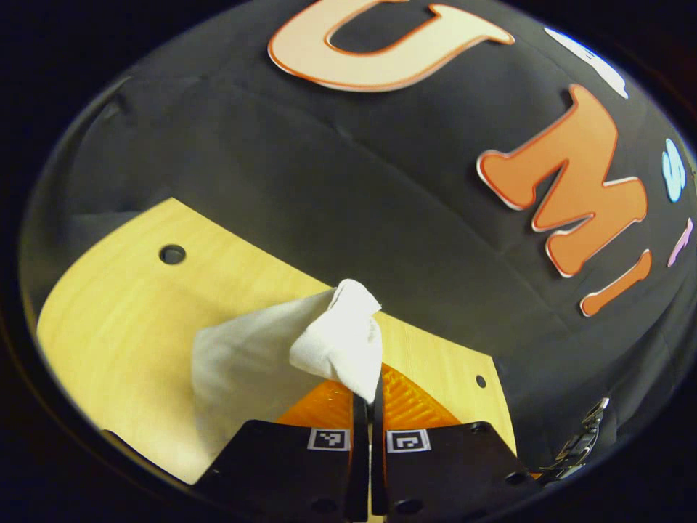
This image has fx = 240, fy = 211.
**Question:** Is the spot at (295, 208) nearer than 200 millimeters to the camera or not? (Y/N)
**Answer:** N.

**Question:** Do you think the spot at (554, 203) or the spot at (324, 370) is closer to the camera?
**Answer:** The spot at (324, 370).

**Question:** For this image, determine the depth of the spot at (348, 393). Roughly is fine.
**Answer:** Roughly 105 millimeters.

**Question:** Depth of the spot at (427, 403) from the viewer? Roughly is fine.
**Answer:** Roughly 87 millimeters.

